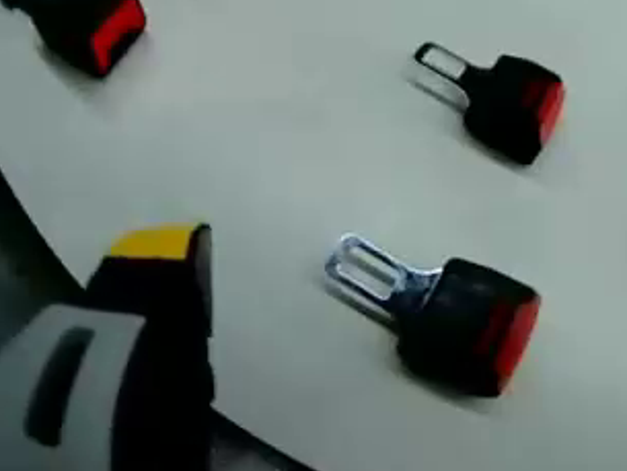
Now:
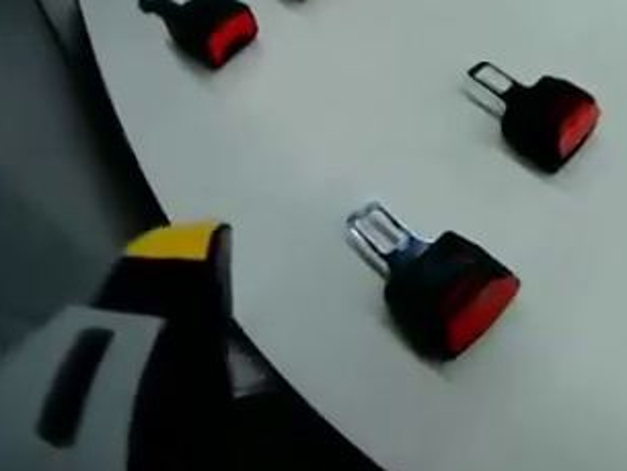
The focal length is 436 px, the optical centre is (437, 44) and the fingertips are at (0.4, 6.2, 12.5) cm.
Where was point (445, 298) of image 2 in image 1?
[480, 339]
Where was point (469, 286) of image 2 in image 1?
[501, 321]
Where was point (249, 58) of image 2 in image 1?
[140, 57]
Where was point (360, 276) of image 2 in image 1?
[359, 330]
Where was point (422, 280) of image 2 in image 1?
[442, 323]
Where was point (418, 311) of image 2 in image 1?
[445, 358]
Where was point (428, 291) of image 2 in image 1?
[454, 334]
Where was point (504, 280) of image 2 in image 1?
[531, 302]
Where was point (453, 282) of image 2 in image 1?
[482, 320]
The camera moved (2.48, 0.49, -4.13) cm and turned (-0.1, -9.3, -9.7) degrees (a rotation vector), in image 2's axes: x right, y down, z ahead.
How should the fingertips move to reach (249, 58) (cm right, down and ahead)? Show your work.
In image 1: (140, 57)
Lens distortion: too large to triangulate
Depth by eye: about 30.5 cm
Right of the camera: about -14.1 cm
Down from the camera: about 1.1 cm
From the fingertips = (right, down, depth) - fingertips = (-14.1, 1.1, 30.5) - (0.4, 6.2, 12.5) = (-14.5, -5.1, 18.0) cm
Between the fingers? no
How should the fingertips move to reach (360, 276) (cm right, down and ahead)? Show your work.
In image 1: (359, 330)
Lens distortion: too large to triangulate
Depth by eye: about 19.4 cm
Right of the camera: about -3.9 cm
Down from the camera: about 11.7 cm
From the fingertips = (right, down, depth) - fingertips = (-3.9, 11.7, 19.4) - (0.4, 6.2, 12.5) = (-4.3, 5.5, 6.9) cm
Between the fingers? no
